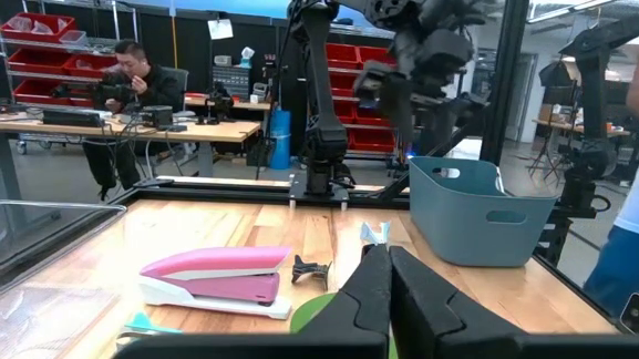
- TCP to the pink stapler located at column 215, row 278 along tool axis: 9.5 in.
- the pink stapler located at column 215, row 278 vertical misalignment, end effector frame: Down 6.1 in.
- side shift to align with the pink stapler located at column 215, row 278: Left 6.5 in.
